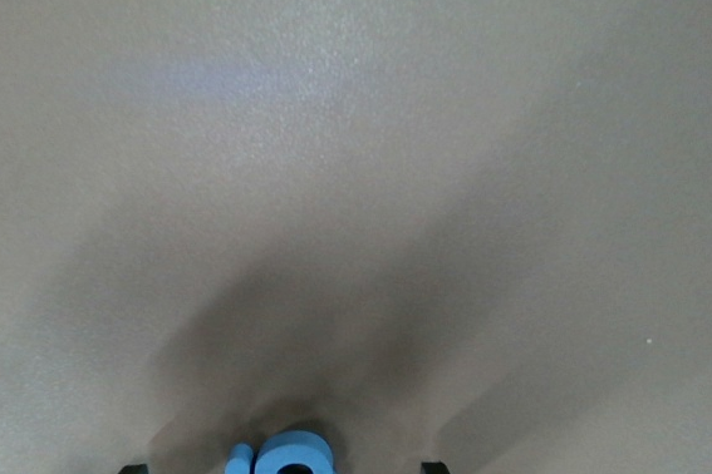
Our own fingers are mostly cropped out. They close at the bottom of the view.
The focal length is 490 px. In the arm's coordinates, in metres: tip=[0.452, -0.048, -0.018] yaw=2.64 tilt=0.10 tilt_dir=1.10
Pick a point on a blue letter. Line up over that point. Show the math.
Blue letter: pixel (284, 473)
Where the gripper would land: (286, 473)
Error right in the image ≈ 0.000 m
Error up in the image ≈ 0.008 m
Image right, in the arm's axes = (cos(yaw), sin(yaw)) = (cos(2.64), sin(2.64)) = (-0.877, 0.481)
Image up, in the arm's axes = (-sin(yaw), cos(yaw)) = (-0.481, -0.877)
Move = error right × image right + error up × image up = 0.000 × (-0.877, 0.481) + 0.008 × (-0.481, -0.877) = (-0.004, -0.007) m
Goal = tip + move = (0.452, -0.048) + (-0.004, -0.007) = (0.448, -0.055) m
Length of the move = √((-0.004)² + (-0.007)²) = 0.008 m
Lined up before moving (within 0.02 m)? 0.008 < 0.02, so yes
